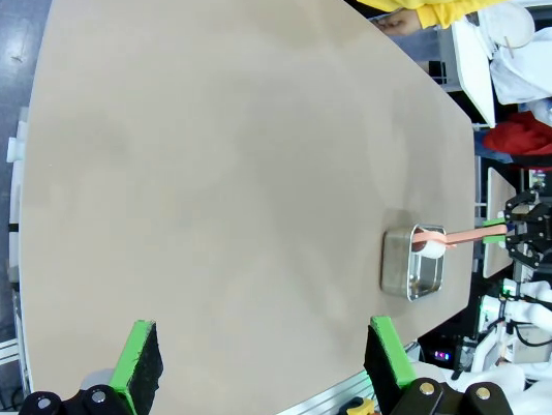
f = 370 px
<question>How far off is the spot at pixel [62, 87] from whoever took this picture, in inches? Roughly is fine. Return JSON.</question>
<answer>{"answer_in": 10}</answer>
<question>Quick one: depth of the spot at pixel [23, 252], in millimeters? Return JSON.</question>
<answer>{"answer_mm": 227}</answer>
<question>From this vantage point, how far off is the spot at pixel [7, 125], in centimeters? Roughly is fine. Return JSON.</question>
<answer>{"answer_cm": 86}</answer>
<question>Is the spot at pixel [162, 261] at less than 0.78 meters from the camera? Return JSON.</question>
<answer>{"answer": true}</answer>
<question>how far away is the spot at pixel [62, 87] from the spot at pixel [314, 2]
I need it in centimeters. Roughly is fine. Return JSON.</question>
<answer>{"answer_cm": 38}</answer>
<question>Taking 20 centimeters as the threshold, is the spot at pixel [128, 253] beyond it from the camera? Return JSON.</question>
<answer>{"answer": true}</answer>
